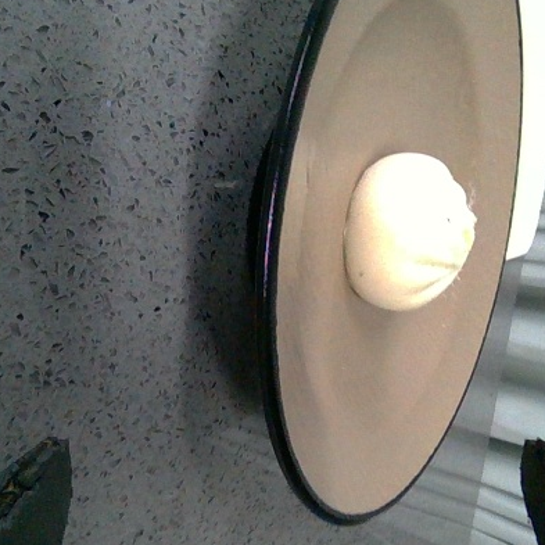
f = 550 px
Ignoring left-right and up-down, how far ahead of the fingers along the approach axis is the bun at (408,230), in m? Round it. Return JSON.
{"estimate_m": 0.10}

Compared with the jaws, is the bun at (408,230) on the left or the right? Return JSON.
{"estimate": "right"}

